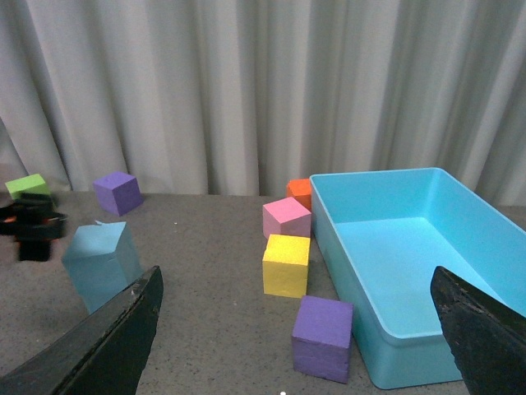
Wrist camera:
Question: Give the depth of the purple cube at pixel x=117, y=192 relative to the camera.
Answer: Somewhere near 62 cm.

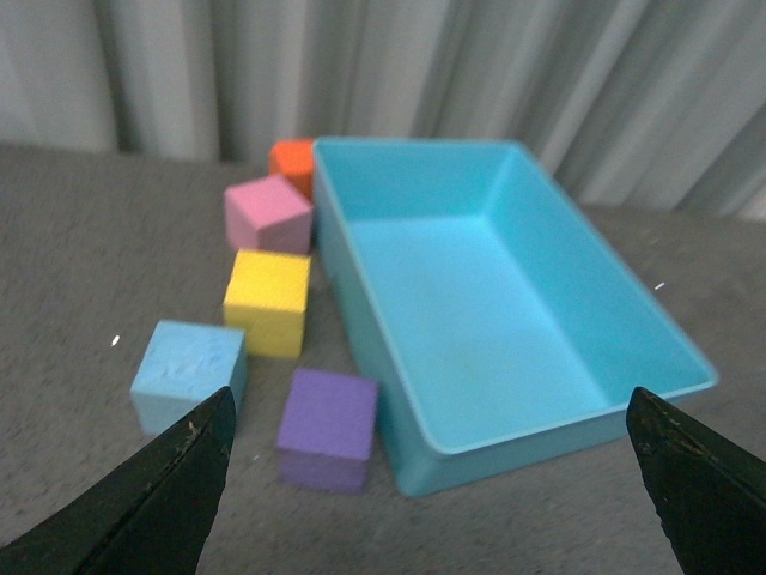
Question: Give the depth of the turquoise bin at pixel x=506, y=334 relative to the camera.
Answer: Somewhere near 47 cm.

